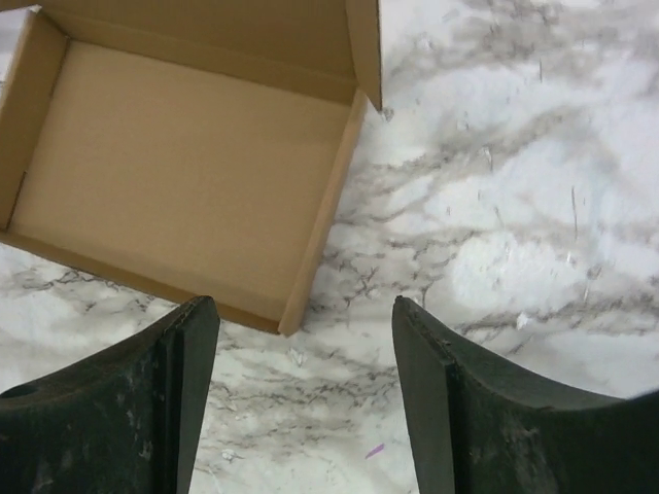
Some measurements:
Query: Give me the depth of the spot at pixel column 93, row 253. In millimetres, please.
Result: 266 millimetres
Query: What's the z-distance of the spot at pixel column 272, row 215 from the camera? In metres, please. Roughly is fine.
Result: 0.26 metres
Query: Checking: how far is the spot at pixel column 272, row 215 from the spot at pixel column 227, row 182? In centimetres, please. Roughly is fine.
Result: 3 centimetres
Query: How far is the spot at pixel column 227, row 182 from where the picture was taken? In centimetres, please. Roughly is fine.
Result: 26 centimetres
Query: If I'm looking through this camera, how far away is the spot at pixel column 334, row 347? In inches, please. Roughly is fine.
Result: 10 inches
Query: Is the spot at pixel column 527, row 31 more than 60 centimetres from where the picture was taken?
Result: No
